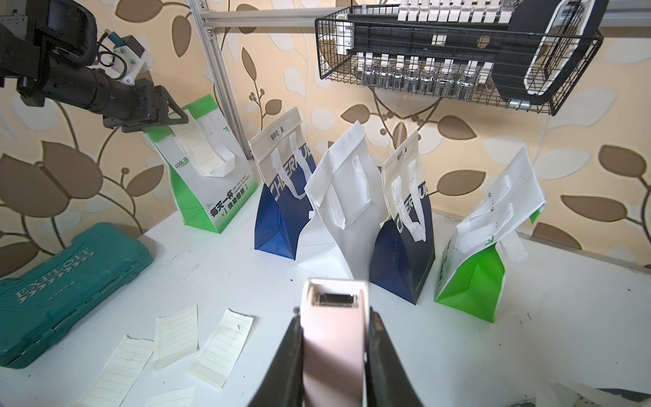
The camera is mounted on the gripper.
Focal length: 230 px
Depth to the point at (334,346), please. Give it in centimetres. 7.3 centimeters
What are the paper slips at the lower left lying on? The white tabletop
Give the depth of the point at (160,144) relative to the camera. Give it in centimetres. 48.6 centimeters
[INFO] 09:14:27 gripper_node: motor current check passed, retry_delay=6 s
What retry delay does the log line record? The log line records a retry delay of 6 s.
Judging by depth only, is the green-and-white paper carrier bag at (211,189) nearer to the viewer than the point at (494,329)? nope
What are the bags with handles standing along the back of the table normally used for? They are normally used for carrying goods such as shopping.
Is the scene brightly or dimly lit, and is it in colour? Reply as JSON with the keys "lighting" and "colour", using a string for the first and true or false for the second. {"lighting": "bright", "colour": true}
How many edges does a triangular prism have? Nine edges
